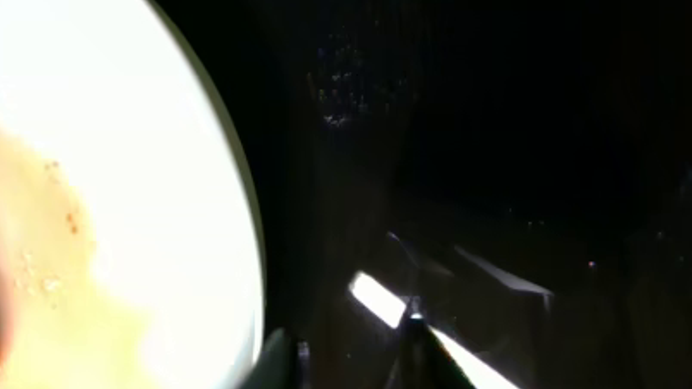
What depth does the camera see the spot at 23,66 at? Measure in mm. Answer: 136 mm
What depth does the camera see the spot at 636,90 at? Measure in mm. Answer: 105 mm
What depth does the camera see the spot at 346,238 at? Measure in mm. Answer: 131 mm
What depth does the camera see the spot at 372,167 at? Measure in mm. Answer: 125 mm
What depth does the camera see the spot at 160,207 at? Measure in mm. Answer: 137 mm
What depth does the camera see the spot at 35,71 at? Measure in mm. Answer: 136 mm
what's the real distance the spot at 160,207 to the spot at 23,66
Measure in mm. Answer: 50 mm
